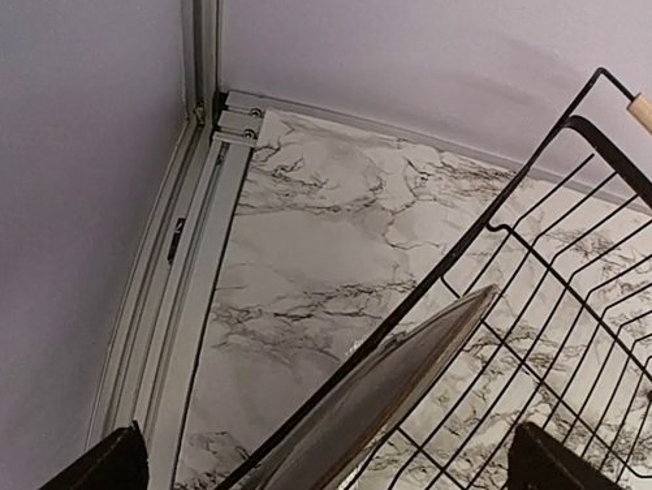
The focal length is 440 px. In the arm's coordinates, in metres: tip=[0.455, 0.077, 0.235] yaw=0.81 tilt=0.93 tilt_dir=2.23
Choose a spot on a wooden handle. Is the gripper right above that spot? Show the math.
Wooden handle: at (650, 117)
Where the gripper would land: (310, 454)
Error right in the image ~ 0.252 m
Error up in the image ~ 0.190 m
Image right, in the arm's axes = (cos(yaw), sin(yaw)) = (cos(0.81), sin(0.81)) = (0.689, 0.724)
Image up, in the arm's axes = (-sin(yaw), cos(yaw)) = (-0.724, 0.689)
Move = error right * image right + error up * image up = 0.252 * (0.689, 0.724) + 0.190 * (-0.724, 0.689) = (0.036, 0.313) m
Goal = tip + move = (0.455, 0.077) + (0.036, 0.313) = (0.491, 0.390) m
Distance to move = sqrt(0.036**2 + 0.313**2) = 0.315 m
Lined up (within 0.02 m)? 0.315 >= 0.02, so no
